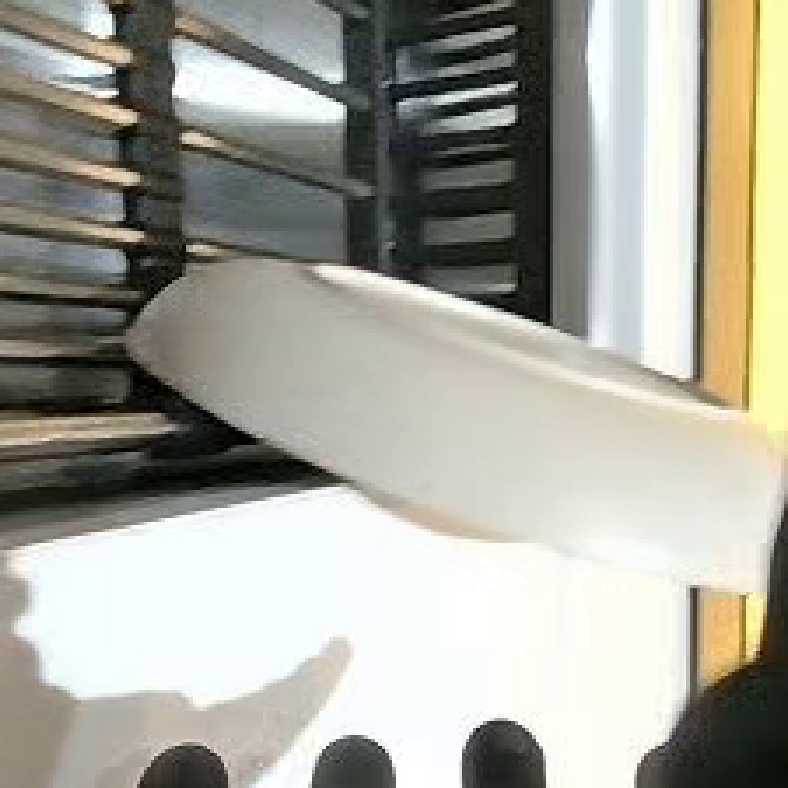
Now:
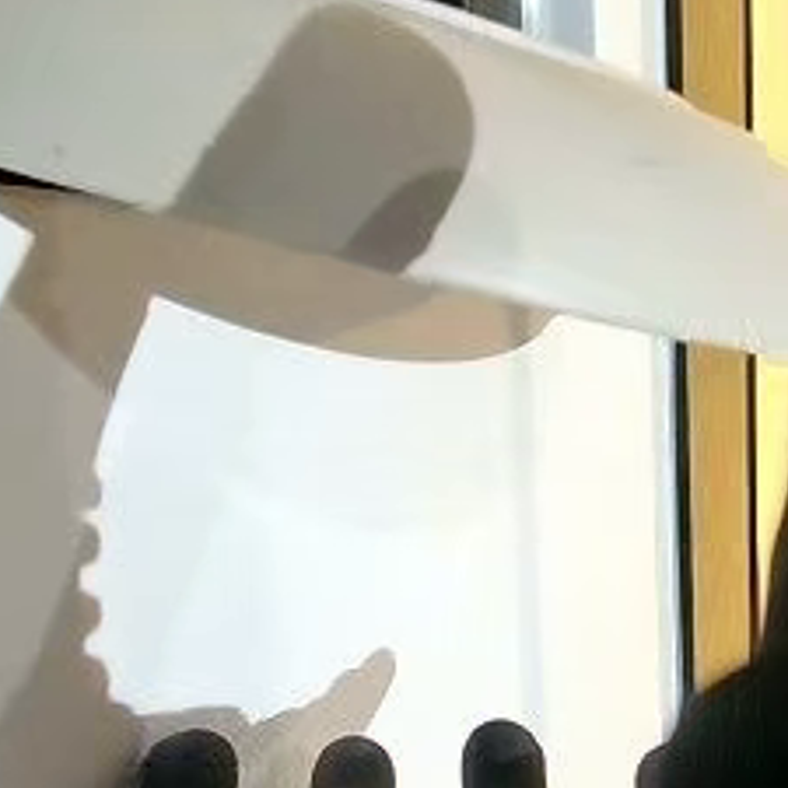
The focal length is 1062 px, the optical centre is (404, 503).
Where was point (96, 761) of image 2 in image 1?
out of view
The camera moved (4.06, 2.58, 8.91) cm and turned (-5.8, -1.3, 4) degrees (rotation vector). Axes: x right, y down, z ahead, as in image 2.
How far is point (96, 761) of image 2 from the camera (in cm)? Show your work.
Match in image 1: out of view, so can't triangulate
Depth by eye ≈ 15.7 cm
